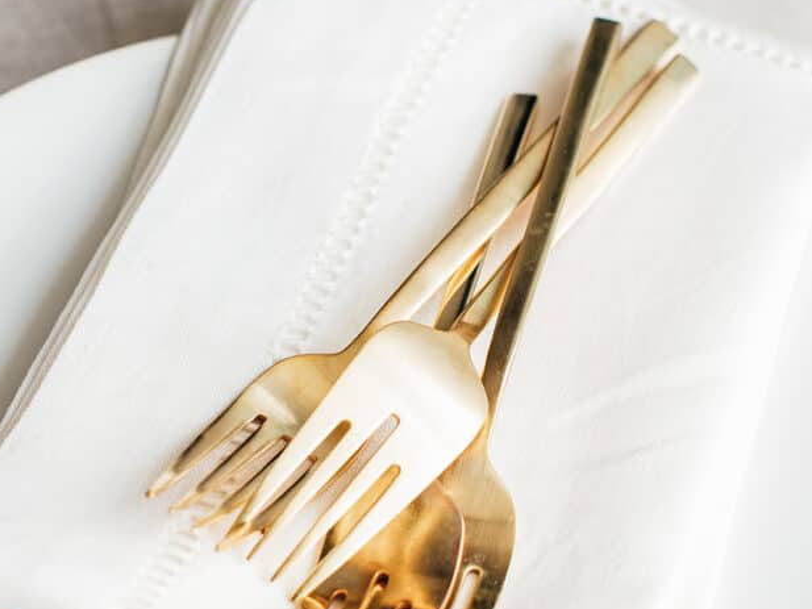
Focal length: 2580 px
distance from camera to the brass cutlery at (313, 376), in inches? About 19.7 inches.
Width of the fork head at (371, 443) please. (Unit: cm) I'd say 2.4 centimeters.
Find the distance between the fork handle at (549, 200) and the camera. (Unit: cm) It's roughly 53.8 centimeters from the lens.
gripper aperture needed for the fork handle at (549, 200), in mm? Something like 6 millimeters.
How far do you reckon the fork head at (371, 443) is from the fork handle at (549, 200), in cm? Roughly 8.3 centimeters in a straight line.
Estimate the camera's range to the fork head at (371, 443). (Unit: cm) Looks like 48.3 centimeters.
